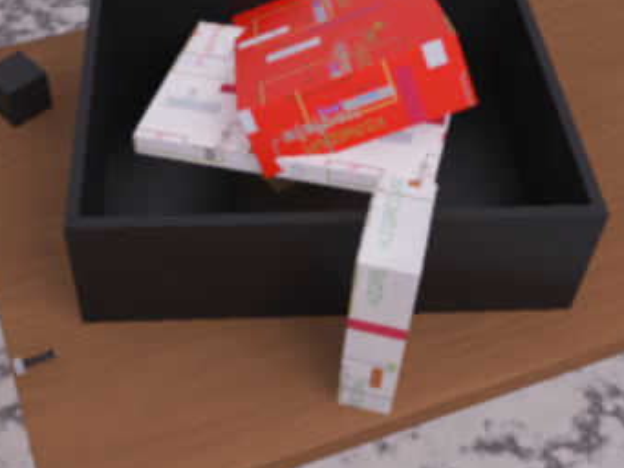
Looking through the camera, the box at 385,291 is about 25.6 inches away.
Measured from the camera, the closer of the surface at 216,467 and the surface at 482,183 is the surface at 216,467.
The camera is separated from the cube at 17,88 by 35.6 inches.
